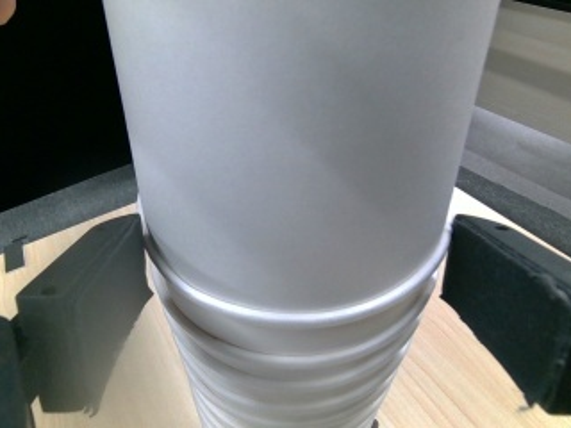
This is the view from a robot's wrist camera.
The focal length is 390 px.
**How much more remote from the camera is the surface at x=91, y=82 than the surface at x=50, y=357 in cm? Format: JSON**
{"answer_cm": 119.4}

**Which of the surface at x=100, y=57 and the surface at x=259, y=327 is the camera farther from? Format: JSON**
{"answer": "surface at x=100, y=57"}

**Depth reading at the surface at x=54, y=50 in cm? Format: JSON**
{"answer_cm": 113.9}

**Depth reading at the surface at x=97, y=353 in cm? Format: JSON**
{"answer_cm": 6.7}

**So how far away from us is the surface at x=341, y=198 in this picture in cm? Format: JSON**
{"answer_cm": 6.1}

**In three-dimensional space, how far apart are the surface at x=100, y=57 and the surface at x=91, y=82 in cm? Format: JSON**
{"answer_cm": 8.7}

